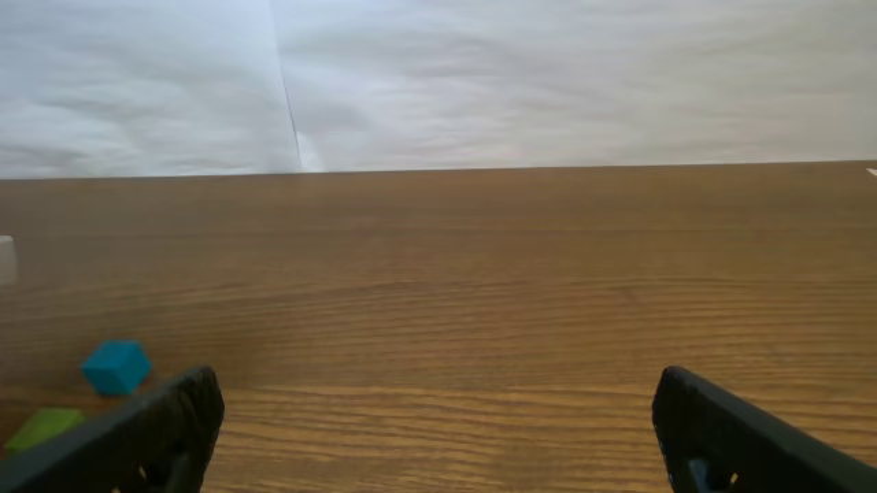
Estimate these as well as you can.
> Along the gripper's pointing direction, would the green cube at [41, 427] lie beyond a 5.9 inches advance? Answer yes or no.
no
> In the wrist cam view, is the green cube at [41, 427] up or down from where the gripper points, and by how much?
down by 5.5 inches
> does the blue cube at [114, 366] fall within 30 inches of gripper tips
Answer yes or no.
yes
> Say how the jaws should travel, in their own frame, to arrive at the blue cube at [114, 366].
left by 8.9 inches, then down by 5.6 inches, then forward by 6.1 inches
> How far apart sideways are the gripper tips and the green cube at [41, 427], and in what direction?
left by 9.2 inches
